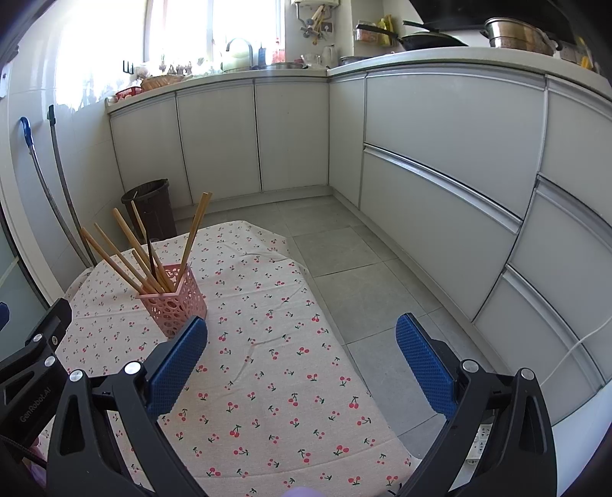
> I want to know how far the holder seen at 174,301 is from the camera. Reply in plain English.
Estimated at 285 millimetres.
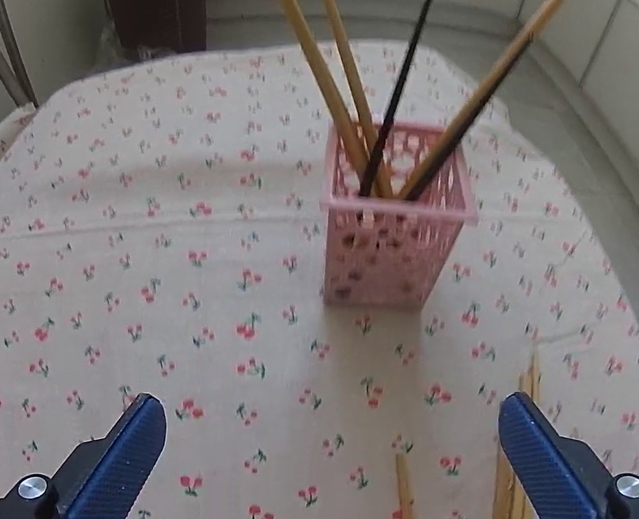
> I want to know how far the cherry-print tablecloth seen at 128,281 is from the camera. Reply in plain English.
Estimated at 283 millimetres.
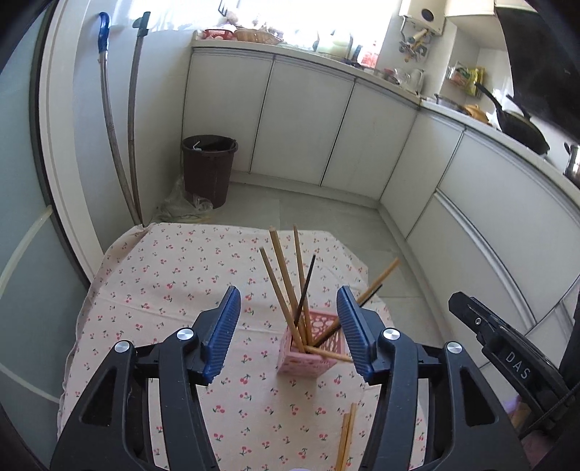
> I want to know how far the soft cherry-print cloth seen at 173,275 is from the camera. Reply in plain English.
Estimated at 390 millimetres.
